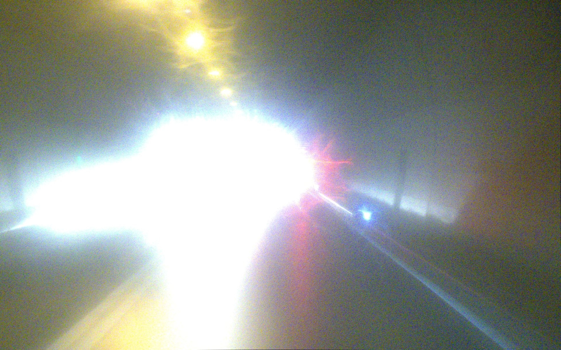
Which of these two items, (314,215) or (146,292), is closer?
(146,292)

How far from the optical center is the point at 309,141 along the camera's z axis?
2760 cm

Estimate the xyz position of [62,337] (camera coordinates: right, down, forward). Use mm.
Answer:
(-1823, 1397, 8443)

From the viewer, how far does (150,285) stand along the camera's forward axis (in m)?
12.0

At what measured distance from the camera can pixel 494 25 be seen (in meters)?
15.9

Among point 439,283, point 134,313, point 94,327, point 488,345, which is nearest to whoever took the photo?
point 488,345

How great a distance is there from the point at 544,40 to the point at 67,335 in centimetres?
766

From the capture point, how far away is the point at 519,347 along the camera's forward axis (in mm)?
8064

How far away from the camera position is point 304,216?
1087 inches

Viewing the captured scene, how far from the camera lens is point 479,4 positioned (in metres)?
16.1

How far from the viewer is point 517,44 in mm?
14599

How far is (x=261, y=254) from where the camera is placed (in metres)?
27.4

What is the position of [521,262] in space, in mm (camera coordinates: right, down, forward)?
(3133, 1173, 12891)

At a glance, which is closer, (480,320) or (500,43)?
(480,320)

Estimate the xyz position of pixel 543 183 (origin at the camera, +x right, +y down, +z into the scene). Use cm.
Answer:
(357, 15, 1348)

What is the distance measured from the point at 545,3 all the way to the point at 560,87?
1.09 meters

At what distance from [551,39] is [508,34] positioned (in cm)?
239

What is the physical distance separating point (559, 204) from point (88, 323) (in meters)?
6.27

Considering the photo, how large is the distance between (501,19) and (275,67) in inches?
1018

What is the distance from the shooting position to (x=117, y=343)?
8402 mm

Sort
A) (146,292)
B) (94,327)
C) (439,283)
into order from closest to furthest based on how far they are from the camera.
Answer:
(94,327)
(146,292)
(439,283)

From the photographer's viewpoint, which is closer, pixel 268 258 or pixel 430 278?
pixel 430 278

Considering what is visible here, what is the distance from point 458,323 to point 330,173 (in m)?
18.2
